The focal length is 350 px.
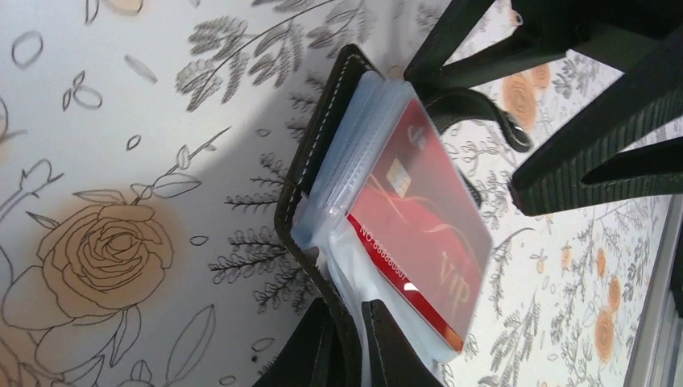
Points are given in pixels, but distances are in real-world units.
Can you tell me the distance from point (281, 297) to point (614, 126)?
3.84 inches

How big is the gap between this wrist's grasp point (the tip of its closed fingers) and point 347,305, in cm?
1.1

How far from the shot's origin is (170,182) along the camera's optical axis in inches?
3.61

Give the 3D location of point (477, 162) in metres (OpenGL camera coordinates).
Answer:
(0.069, 0.015, -0.179)

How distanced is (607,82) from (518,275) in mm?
235

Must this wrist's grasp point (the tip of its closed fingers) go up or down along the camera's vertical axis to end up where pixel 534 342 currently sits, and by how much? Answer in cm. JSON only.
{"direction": "down", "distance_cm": 5.4}

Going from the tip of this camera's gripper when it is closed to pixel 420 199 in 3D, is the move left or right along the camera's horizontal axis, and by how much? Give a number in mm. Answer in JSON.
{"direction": "right", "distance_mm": 23}

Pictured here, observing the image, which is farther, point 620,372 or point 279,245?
point 620,372

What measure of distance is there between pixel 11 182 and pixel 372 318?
8.3cm

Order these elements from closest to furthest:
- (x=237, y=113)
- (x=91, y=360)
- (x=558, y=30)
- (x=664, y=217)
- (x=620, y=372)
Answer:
(x=91, y=360) < (x=237, y=113) < (x=558, y=30) < (x=620, y=372) < (x=664, y=217)

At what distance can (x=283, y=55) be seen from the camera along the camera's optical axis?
0.115 m

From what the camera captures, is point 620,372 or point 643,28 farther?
point 620,372

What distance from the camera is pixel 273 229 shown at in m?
0.109

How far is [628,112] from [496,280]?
127 millimetres

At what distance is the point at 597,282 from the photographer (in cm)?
27.0

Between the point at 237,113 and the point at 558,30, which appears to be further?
the point at 558,30

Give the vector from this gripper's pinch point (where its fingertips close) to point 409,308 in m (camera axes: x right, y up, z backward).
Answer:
(0.019, -0.002, -0.014)

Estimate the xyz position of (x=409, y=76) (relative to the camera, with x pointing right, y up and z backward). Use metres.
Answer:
(0.026, 0.046, -0.137)

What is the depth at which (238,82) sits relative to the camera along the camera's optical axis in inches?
4.12

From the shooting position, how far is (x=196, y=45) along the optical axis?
9.8 centimetres

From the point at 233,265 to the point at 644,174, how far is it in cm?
11.3

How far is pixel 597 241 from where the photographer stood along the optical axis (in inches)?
10.84

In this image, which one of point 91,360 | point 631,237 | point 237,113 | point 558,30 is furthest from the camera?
point 631,237

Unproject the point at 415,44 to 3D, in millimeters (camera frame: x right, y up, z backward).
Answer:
(32, 66, -155)

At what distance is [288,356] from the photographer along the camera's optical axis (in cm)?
6.2

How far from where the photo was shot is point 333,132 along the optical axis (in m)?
0.103

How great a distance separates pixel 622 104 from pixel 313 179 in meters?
0.074
